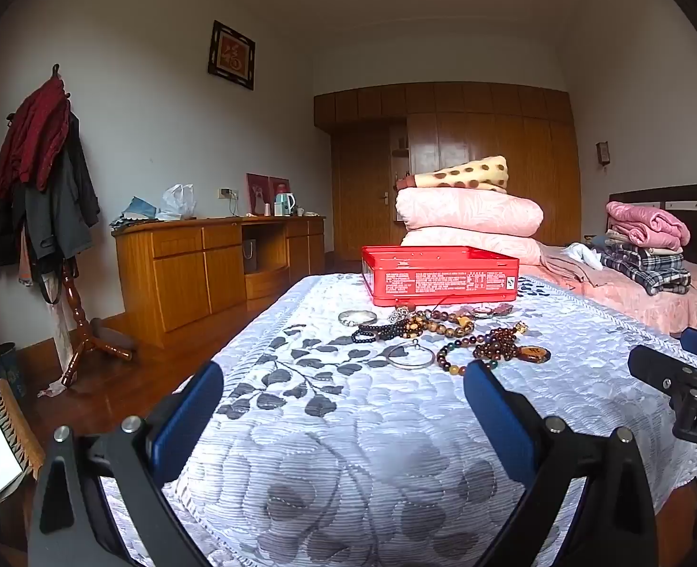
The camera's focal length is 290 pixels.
the spot at pixel <450, 406>/the spot at pixel <573, 200> farther from lens: spot at pixel <573, 200>
foreground pick, the spot at pixel <408, 112> vs the spot at pixel <353, 168>: spot at pixel <408, 112>
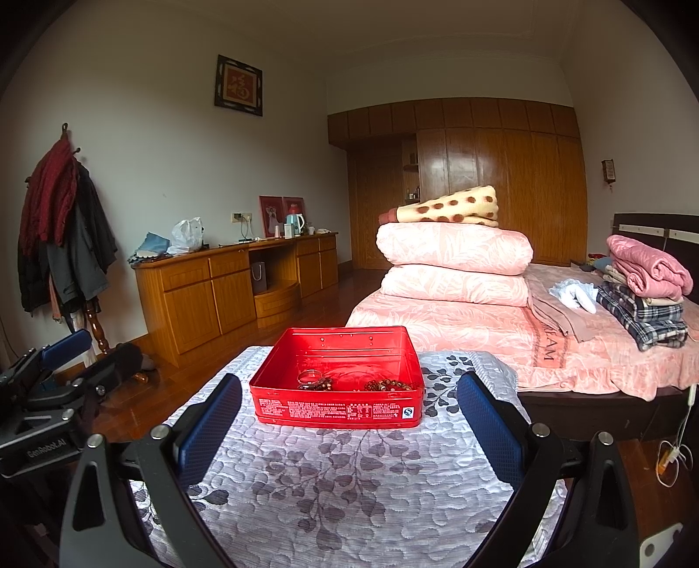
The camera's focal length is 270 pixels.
the spot at pixel <545, 120>/the spot at pixel <488, 221> farther from lens: spot at pixel <545, 120>
foreground pick, the spot at pixel <329, 322> vs the spot at pixel <547, 455>: spot at pixel <547, 455>
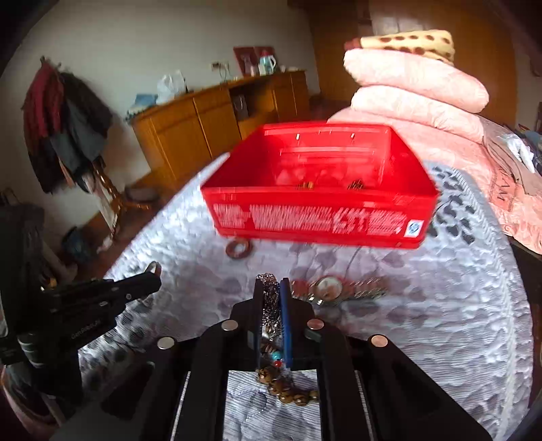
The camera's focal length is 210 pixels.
the spot at pixel <426, 324>/the spot at pixel <119, 335> farther from lens: spot at pixel <119, 335>
foreground pick, the spot at pixel <374, 83> vs the spot at pixel <207, 147>: spot at pixel <374, 83>
